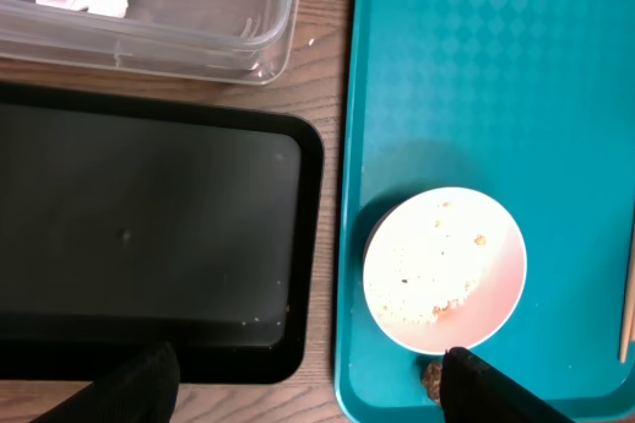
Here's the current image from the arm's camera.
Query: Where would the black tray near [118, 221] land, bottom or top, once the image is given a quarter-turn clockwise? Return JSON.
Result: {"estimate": "top"}
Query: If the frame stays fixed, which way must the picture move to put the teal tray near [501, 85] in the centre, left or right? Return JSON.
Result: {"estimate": "left"}
